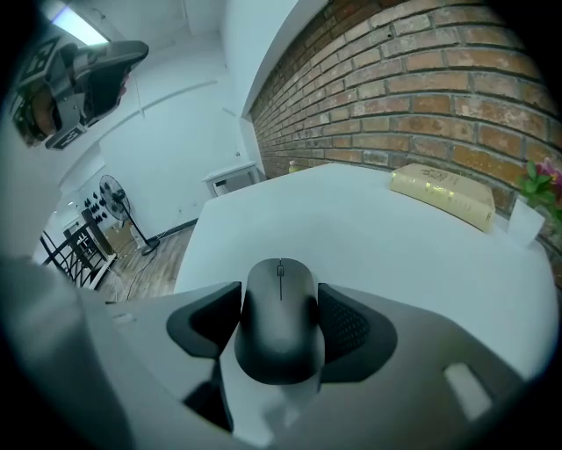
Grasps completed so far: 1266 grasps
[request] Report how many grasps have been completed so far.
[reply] So far, 1266 grasps have been completed.
[request] Taking the computer mouse at pixel (x=278, y=323) as the reference, how far behind it is the white worktop at pixel (x=350, y=224) in depth, in cm? Number only.
[reply] 12.9
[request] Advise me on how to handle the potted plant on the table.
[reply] Grip it gently by its white pot and keep it upright, so the flowers and leaves aren't crushed.
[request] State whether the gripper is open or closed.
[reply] Partly open, around a mouse
[request] The white worktop at pixel (x=350, y=224) to the computer mouse at pixel (x=278, y=323), how far, in cm? Number only.
[reply] 17.8
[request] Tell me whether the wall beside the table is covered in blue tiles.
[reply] No, the wall beside the table is made of brick.
